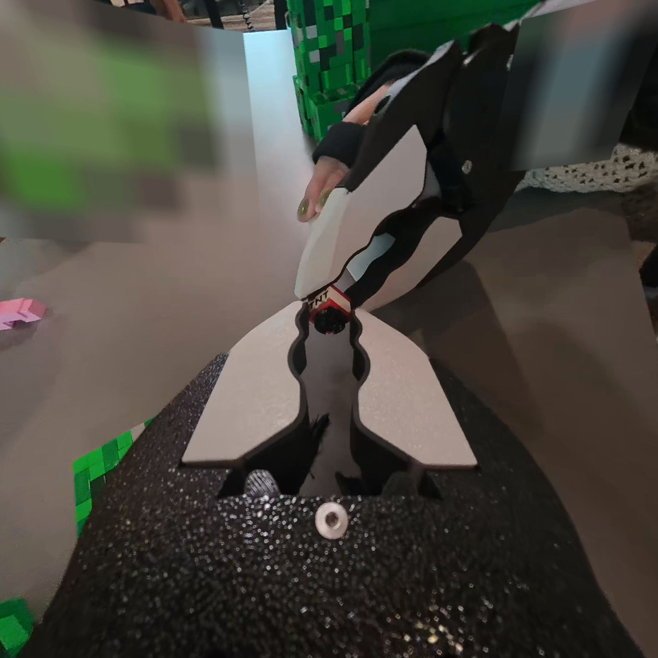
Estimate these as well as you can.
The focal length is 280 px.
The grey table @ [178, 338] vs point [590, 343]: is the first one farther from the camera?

Yes

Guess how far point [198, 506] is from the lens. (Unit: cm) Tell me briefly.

Around 5.5 centimetres.

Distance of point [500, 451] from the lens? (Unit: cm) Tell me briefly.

Maybe 6.5 centimetres.

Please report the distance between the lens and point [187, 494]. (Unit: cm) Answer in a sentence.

Its depth is about 5.7 centimetres.

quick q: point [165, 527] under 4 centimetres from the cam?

No

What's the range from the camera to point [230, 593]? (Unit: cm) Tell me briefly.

Around 4.1 centimetres.

